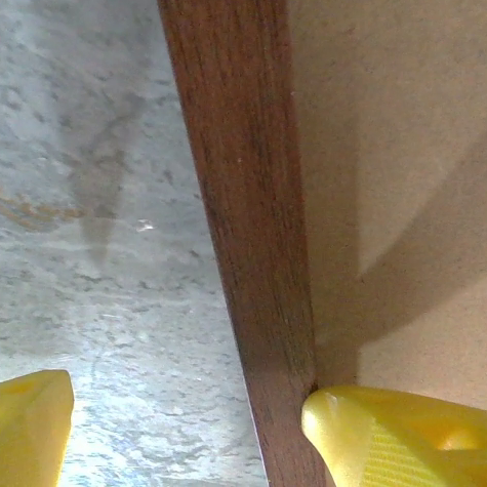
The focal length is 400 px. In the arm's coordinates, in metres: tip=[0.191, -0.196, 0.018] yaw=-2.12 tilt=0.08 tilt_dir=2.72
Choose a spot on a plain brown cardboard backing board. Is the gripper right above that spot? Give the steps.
Plain brown cardboard backing board: at (407, 92)
Spot straight below the gripper: (199, 361)
Offset right in the image ≈ 0.036 m
Offset up in the image ≈ 0.064 m
Image right, in the arm's axes = (cos(yaw), sin(yaw)) = (cos(-2.12), sin(-2.12)) = (-0.522, -0.853)
Image up, in the arm's axes = (-sin(yaw), cos(yaw)) = (0.853, -0.522)
Move = offset right × image right + offset up × image up = 0.036 × (-0.522, -0.853) + 0.064 × (0.853, -0.522) = (0.036, -0.064) m
Target = tip + move = (0.191, -0.196) + (0.036, -0.064) = (0.227, -0.260) m
Length of the move = √(0.036² + (-0.064)²) = 0.073 m
Lined up (within 0.02 m)? 0.073 ≥ 0.02, so no
